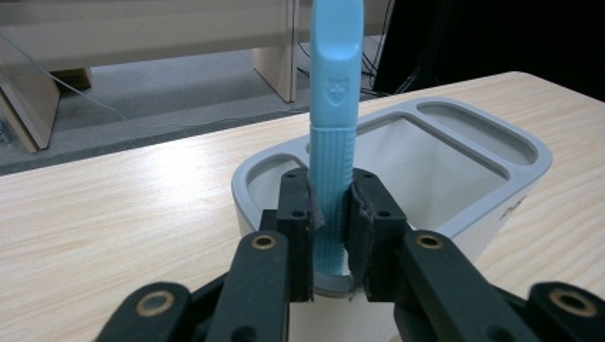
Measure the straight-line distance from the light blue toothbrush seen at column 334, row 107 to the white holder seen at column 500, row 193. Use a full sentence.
The segment joining the light blue toothbrush seen at column 334, row 107 and the white holder seen at column 500, row 193 has a length of 8.9 cm.
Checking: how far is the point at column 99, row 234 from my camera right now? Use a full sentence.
Seen from the camera, the point at column 99, row 234 lies at a depth of 23.6 cm.
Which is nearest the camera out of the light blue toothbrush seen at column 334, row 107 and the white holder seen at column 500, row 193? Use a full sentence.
Comparing the light blue toothbrush seen at column 334, row 107 and the white holder seen at column 500, row 193, the smaller distance from the camera belongs to the light blue toothbrush.
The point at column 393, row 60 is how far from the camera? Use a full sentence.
Looking through the camera, the point at column 393, row 60 is about 140.4 cm away.
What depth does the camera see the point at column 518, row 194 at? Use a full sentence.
The point at column 518, row 194 appears at a camera distance of 13.3 cm.
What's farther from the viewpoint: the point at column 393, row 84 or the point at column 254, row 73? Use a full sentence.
Between the point at column 254, row 73 and the point at column 393, row 84, the one that lies farther from the camera is the point at column 254, row 73.
